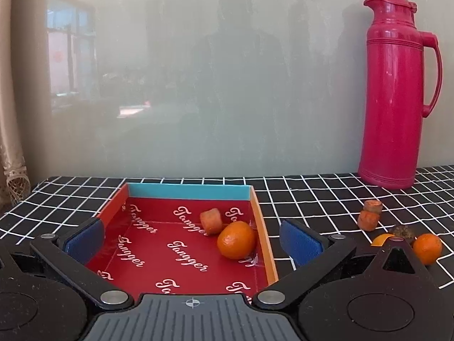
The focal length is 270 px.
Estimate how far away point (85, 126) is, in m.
0.557
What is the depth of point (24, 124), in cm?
56.9
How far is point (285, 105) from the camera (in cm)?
50.5
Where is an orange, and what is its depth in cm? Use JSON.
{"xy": [235, 239], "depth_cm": 26.1}
